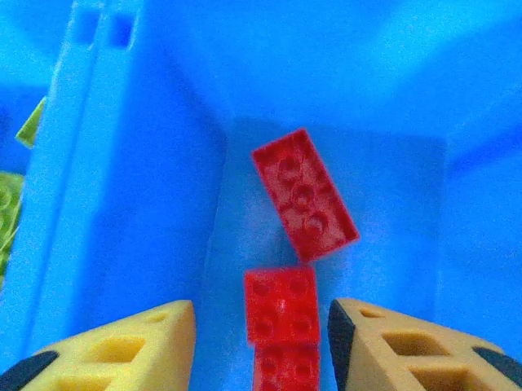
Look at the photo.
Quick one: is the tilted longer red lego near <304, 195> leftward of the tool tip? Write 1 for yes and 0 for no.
0
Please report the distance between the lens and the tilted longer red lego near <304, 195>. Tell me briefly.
16.7 cm from the camera.
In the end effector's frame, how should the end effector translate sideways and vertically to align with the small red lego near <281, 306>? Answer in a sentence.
You'd move 0.9 cm to the right and 3.2 cm down.
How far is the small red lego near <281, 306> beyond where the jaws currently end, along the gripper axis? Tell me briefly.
3.6 cm in the pointing direction.
